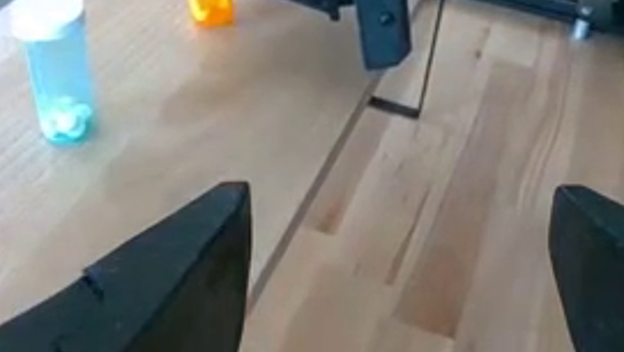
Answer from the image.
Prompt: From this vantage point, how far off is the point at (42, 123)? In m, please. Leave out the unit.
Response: 0.32

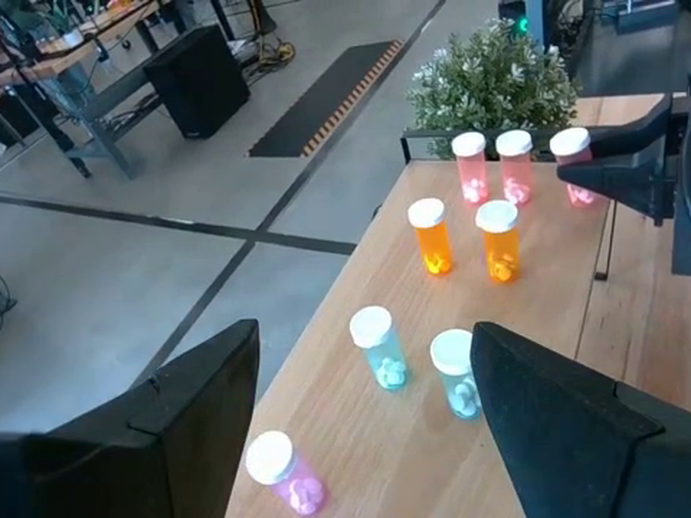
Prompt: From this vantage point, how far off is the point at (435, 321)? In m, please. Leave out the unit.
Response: 0.35

